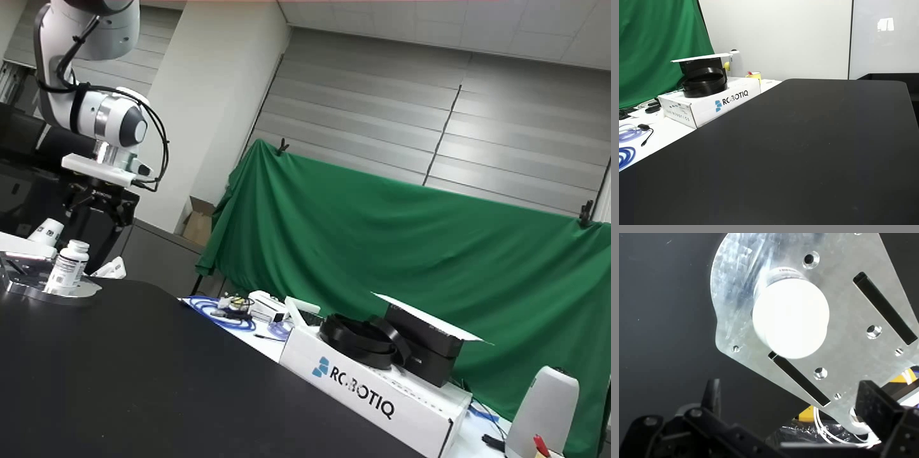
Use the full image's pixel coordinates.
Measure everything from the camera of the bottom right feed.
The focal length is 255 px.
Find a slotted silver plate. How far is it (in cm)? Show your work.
Position in the image: (845, 313)
Edges: (739, 362), (900, 282)
Apparent size = sqrt((900 - 739)^2 + (362 - 282)^2) = 180 px
Real size ≈ 17.7 cm
Depth = focal length * real size / apparent size = 255 * 17.7 / 180 = 25.1 cm
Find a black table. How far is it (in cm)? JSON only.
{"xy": [623, 320], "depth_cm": 29.2}
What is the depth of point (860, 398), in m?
0.16
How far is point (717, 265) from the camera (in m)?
0.24
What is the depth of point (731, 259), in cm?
24.0
